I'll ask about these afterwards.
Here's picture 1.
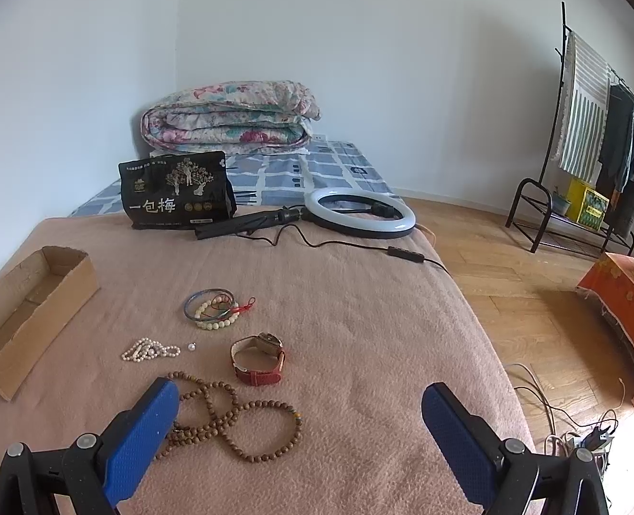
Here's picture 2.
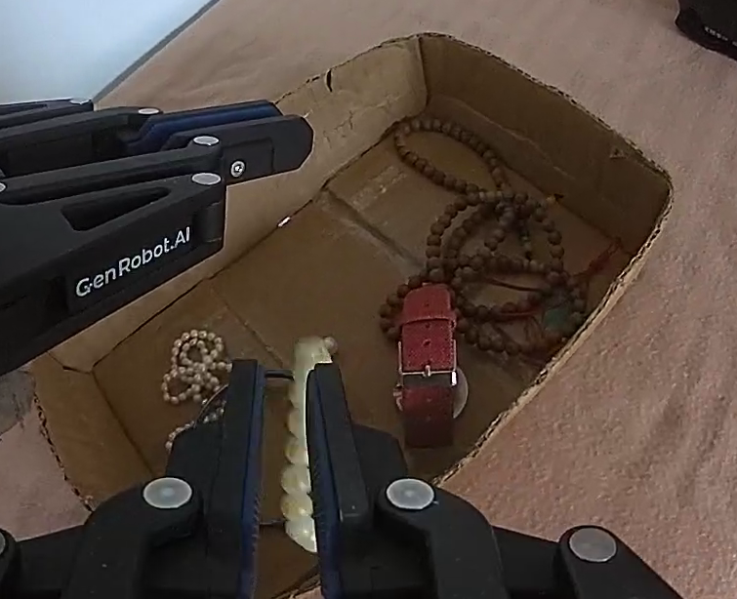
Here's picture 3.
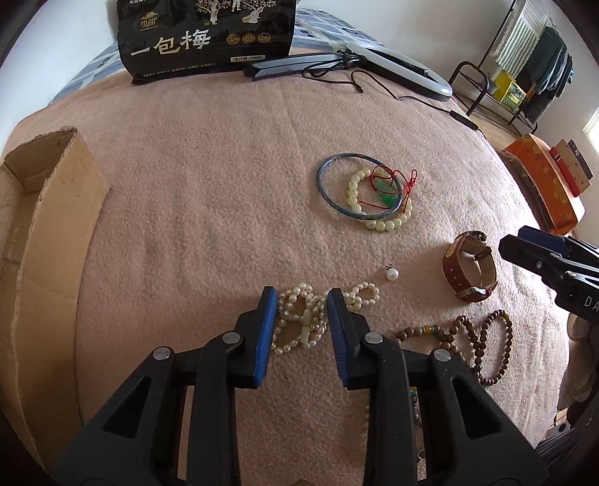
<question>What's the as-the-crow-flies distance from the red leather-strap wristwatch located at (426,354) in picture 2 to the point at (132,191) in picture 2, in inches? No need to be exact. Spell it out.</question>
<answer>five inches</answer>
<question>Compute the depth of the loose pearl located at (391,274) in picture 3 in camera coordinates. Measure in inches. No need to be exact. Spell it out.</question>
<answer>six inches</answer>
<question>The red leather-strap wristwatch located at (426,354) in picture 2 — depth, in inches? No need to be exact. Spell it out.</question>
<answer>eight inches</answer>
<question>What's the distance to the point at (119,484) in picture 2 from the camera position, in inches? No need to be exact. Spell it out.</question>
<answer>nine inches</answer>
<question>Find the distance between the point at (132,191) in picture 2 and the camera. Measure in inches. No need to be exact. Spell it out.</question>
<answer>five inches</answer>
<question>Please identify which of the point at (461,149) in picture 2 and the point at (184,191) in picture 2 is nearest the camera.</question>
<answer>the point at (184,191) in picture 2</answer>
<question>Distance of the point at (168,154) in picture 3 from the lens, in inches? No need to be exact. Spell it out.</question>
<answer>six inches</answer>
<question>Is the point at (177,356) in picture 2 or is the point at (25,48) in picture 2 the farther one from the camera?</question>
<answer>the point at (25,48) in picture 2</answer>
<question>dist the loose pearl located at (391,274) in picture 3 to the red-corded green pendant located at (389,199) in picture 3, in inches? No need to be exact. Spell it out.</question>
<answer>three inches</answer>
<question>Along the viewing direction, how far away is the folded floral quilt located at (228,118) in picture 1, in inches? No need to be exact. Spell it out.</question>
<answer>forty-two inches</answer>
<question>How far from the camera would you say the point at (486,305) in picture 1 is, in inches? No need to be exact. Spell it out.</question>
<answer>thirty-eight inches</answer>
